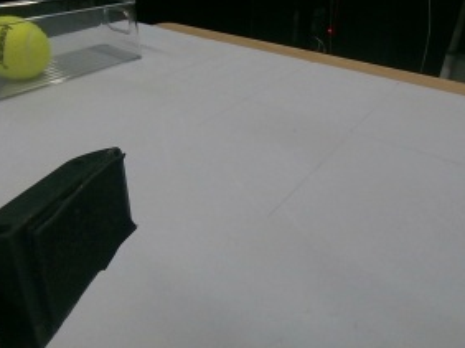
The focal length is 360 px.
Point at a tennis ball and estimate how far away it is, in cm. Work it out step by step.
Pixel: (12, 40)
Edge pixels: (14, 17), (14, 78)
Size in pixels = 78 - 17 = 61 px
Physical size ≈ 6.0 cm
Distance = focal length × physical size / size in pixels = 360 × 6.0 / 61 = 35.4 cm
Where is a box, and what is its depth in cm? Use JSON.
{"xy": [88, 22], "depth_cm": 40.8}
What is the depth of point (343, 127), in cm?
32.9
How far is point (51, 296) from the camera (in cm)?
6.1
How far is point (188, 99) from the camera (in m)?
0.373
